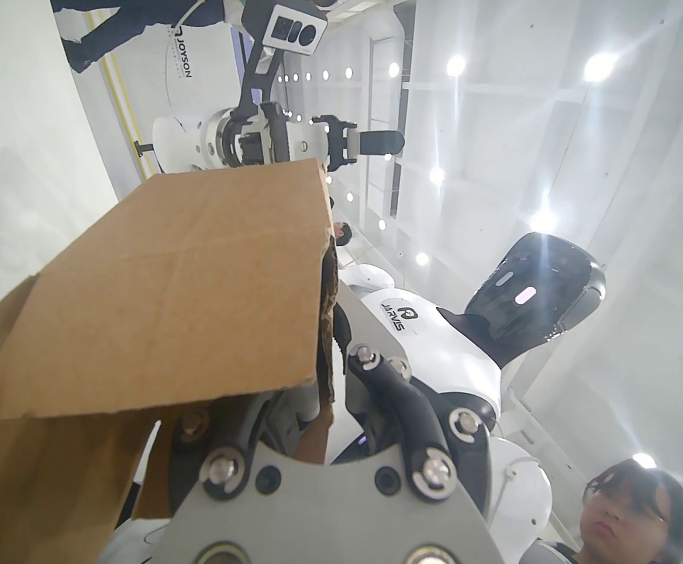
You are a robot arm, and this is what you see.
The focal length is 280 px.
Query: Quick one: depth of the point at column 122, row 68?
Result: approx. 7.2 feet
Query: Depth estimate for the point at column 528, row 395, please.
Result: approx. 14.7 feet
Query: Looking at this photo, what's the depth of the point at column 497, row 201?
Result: approx. 14.1 feet
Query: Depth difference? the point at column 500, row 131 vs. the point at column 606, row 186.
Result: approx. 2.2 feet
